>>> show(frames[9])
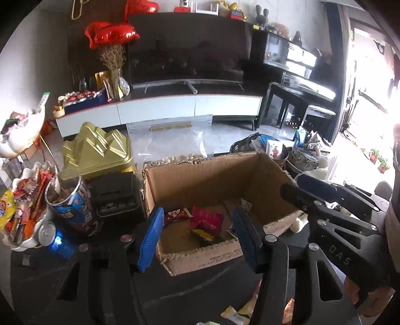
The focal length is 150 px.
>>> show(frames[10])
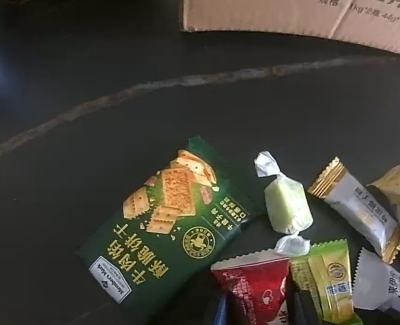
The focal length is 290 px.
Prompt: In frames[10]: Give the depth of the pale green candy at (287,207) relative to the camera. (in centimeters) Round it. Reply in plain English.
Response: It's about 13 cm away.

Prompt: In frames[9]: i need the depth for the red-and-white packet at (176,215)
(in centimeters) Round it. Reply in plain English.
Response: About 32 cm from the camera.

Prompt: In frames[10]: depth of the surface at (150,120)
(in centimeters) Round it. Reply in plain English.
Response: About 16 cm.

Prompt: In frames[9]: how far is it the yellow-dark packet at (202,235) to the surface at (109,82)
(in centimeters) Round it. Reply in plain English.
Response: That's roughly 140 cm.

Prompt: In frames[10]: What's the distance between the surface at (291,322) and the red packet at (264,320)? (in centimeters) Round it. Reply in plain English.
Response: It comes to 1 cm.

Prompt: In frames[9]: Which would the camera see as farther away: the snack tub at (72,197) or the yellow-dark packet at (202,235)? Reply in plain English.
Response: The yellow-dark packet is further away.

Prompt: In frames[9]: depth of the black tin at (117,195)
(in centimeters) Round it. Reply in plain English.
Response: Close to 28 cm.

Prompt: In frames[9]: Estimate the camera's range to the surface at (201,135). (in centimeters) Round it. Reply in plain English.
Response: About 38 cm.

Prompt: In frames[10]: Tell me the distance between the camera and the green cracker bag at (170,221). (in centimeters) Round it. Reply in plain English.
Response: The green cracker bag at (170,221) sits about 13 cm away.

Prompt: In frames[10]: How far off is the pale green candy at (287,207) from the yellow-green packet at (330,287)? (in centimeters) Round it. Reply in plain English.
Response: Straight line: 4 cm.

